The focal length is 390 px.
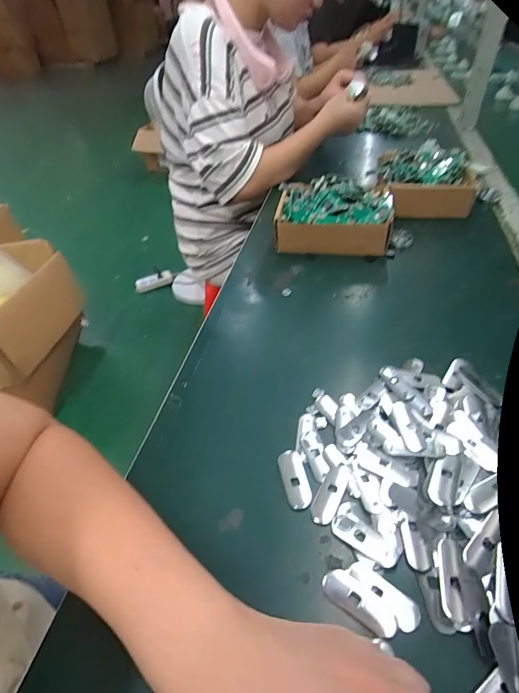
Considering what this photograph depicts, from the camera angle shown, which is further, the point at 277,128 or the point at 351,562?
the point at 277,128

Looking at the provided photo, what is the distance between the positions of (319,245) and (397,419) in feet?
1.025

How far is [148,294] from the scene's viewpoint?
1672 mm

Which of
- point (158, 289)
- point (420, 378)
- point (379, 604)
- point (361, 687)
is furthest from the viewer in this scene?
point (158, 289)

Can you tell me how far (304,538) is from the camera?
0.295 m

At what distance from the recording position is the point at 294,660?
0.586ft

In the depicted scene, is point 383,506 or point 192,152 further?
point 192,152

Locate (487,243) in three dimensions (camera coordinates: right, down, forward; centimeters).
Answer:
(33.1, -14.9, 56.6)

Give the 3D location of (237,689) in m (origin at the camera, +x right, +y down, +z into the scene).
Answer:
(-0.010, 0.151, 0.172)

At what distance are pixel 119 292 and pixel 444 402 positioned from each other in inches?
60.12

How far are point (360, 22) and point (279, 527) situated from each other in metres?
2.274

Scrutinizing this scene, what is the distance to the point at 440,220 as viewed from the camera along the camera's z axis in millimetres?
634

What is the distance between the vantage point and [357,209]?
1.798ft

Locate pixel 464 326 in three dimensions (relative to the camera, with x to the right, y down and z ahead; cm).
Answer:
(26.0, -2.6, 49.6)

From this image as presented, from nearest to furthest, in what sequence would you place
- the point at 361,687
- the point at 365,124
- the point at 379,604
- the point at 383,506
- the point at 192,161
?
the point at 361,687, the point at 379,604, the point at 383,506, the point at 192,161, the point at 365,124

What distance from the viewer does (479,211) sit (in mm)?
664

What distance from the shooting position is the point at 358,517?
0.301 m

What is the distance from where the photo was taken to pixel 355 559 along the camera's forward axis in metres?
0.279

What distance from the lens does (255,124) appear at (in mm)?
774

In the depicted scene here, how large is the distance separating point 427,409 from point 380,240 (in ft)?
0.937

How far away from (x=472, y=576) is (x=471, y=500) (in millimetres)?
52

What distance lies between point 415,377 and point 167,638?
310mm

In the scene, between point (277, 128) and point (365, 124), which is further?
point (365, 124)
